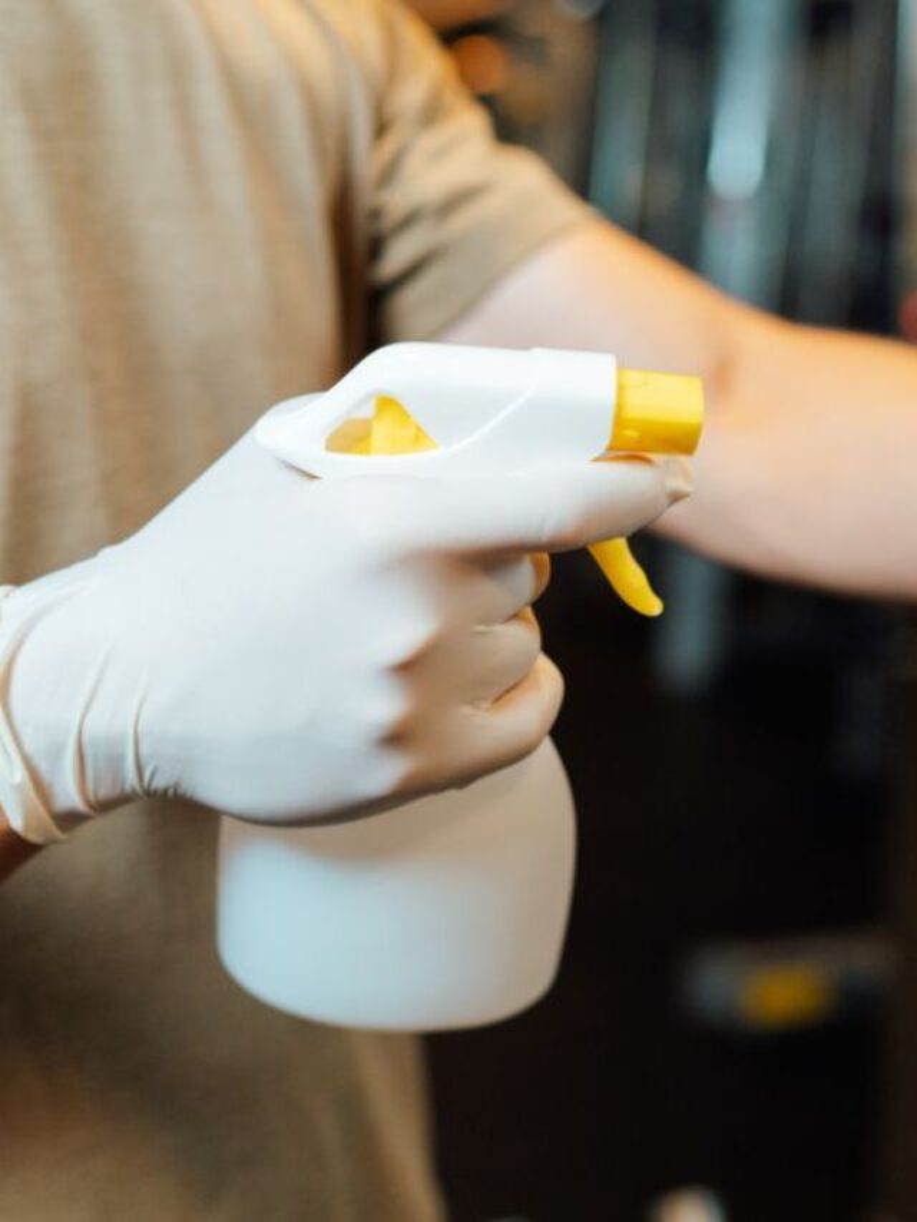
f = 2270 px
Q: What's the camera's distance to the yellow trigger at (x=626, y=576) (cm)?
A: 59.3 cm
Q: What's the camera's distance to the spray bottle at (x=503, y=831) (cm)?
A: 63.1 cm
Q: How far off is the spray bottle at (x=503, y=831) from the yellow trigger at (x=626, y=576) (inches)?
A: 3.4 in
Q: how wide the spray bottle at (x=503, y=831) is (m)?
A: 0.092 m
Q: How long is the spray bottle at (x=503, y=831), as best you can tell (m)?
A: 0.190 m
